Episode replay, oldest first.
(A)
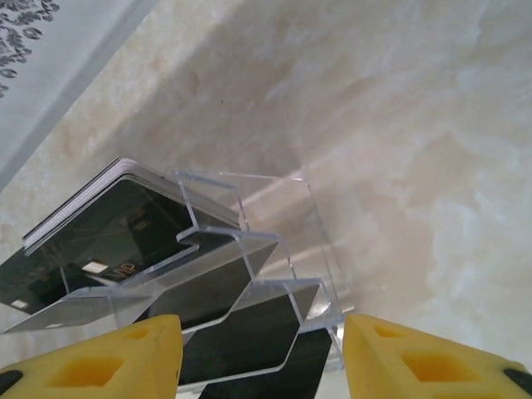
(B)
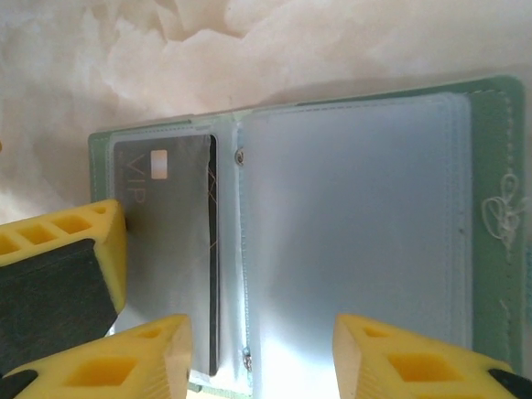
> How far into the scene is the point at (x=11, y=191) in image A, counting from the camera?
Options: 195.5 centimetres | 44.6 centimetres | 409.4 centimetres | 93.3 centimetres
44.6 centimetres
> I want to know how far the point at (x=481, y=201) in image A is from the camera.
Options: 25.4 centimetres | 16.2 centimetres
16.2 centimetres
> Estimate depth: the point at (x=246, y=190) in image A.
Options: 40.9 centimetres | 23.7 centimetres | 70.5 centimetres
23.7 centimetres
